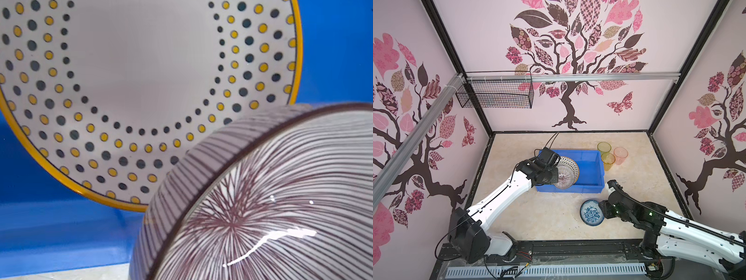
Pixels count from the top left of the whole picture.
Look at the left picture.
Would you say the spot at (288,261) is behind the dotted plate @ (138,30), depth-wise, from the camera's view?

No

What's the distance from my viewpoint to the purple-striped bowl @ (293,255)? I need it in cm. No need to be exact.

Looks like 16 cm.

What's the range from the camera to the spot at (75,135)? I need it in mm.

Depth: 208 mm.

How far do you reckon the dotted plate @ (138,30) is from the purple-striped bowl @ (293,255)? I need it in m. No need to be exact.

0.16 m

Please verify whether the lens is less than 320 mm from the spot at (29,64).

Yes

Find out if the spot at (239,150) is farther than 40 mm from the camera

Yes

